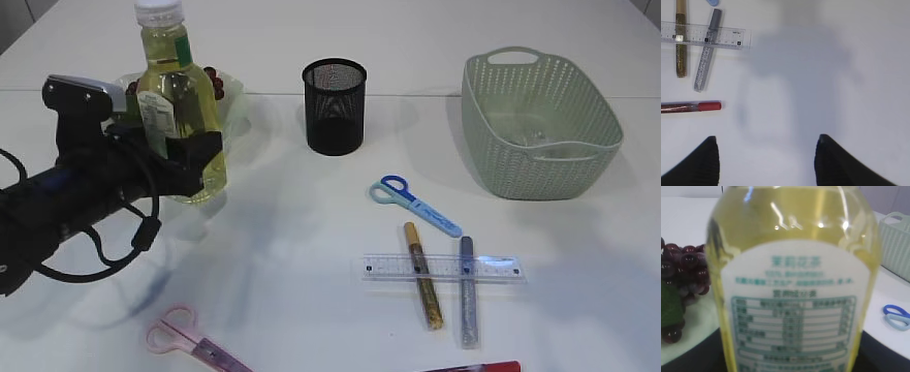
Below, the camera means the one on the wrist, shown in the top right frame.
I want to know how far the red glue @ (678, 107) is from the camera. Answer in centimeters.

Approximately 34.9 cm

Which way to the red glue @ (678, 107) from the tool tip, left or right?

Left

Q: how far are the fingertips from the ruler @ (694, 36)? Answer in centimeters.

Approximately 28.4 cm

